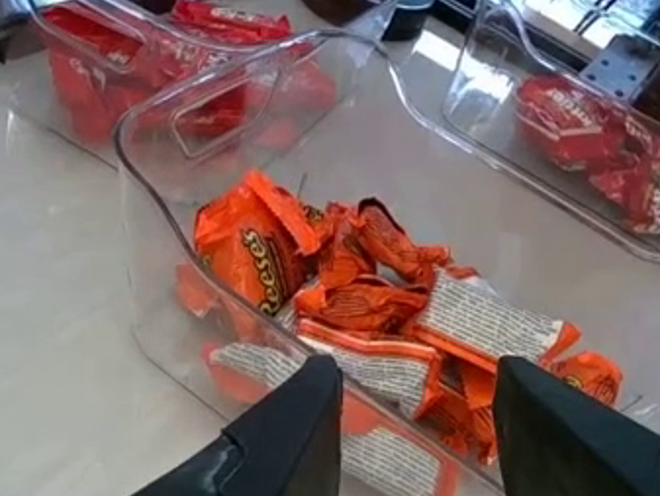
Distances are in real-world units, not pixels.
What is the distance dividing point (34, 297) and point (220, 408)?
102 millimetres

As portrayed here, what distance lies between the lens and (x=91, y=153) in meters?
0.37

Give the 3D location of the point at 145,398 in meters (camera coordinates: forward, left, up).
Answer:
(0.271, 0.079, -0.065)

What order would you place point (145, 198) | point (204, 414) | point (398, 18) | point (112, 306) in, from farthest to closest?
point (398, 18) > point (112, 306) > point (204, 414) > point (145, 198)

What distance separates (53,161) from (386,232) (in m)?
0.19

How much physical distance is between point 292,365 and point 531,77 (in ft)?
1.04

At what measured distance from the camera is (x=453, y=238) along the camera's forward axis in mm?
409

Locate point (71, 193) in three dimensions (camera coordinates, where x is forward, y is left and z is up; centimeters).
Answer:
(34.4, 13.9, 2.9)

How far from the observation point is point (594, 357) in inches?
12.86

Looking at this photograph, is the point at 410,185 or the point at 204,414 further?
the point at 410,185

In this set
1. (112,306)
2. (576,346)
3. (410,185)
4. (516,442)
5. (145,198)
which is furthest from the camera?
(410,185)

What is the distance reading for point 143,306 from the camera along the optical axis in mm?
284

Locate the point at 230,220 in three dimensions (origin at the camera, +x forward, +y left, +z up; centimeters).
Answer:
(28.8, 4.5, 1.2)

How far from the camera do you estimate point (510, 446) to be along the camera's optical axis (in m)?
0.09

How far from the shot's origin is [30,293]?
0.29m

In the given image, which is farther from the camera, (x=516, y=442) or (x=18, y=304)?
(x=18, y=304)

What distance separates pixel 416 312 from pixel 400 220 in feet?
0.39

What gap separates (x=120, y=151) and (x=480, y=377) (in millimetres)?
176

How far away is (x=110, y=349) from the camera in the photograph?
0.28 metres

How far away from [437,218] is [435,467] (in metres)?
0.21

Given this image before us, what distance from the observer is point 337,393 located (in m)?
0.09

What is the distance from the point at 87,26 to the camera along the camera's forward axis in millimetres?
328

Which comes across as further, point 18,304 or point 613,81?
point 613,81
